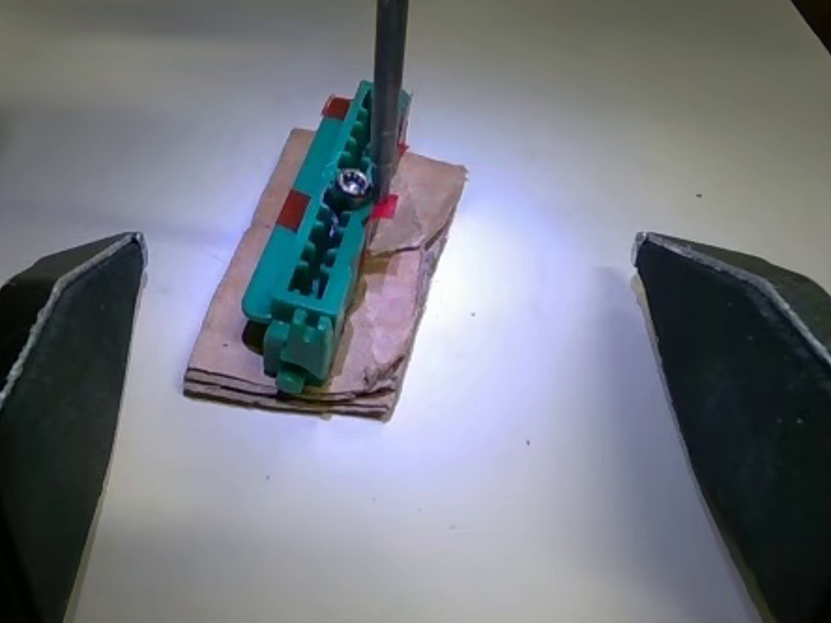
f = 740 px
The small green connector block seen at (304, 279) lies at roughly 3.6 inches from the camera.
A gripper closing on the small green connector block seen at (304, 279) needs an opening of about 0.5 inches.
